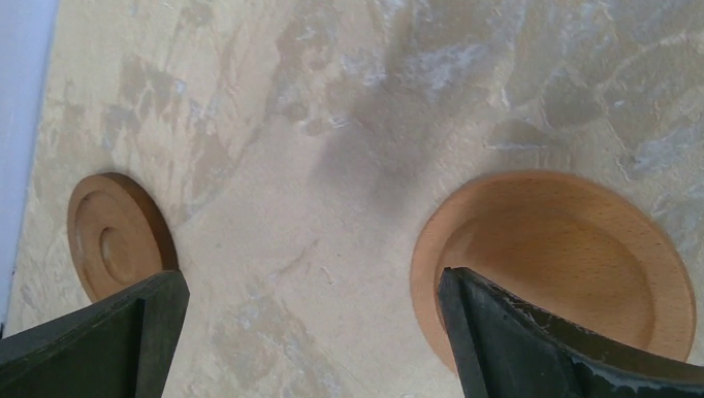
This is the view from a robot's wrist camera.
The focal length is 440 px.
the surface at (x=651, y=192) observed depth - 135 mm
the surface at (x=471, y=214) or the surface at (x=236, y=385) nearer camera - the surface at (x=471, y=214)
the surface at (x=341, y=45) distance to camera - 178 mm
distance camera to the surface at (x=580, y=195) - 140 mm
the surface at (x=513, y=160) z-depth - 153 mm
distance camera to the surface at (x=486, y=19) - 149 mm
